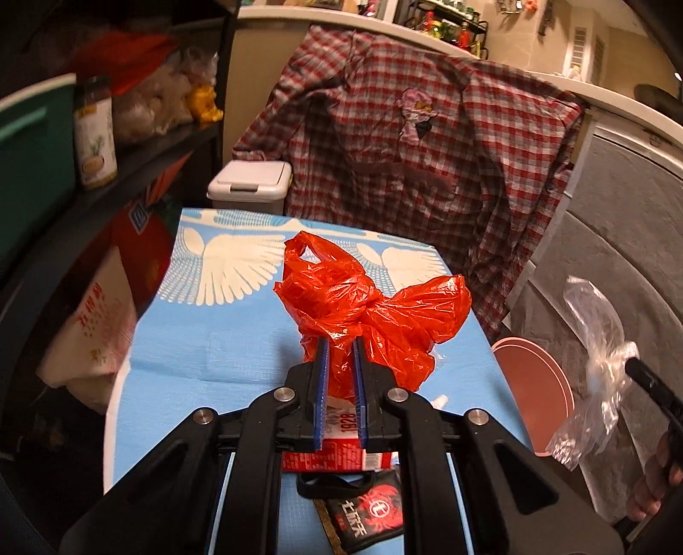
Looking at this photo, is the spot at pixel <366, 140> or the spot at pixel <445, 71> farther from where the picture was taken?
The spot at pixel <366, 140> is farther.
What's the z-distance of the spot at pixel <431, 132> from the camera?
Approximately 56.5 cm.
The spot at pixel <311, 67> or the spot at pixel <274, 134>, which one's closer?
The spot at pixel <311, 67>, I think.
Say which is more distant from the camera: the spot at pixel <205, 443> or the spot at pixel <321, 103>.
The spot at pixel <321, 103> is the farther one.
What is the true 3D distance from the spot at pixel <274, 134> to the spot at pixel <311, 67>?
They're about 21.9 cm apart.
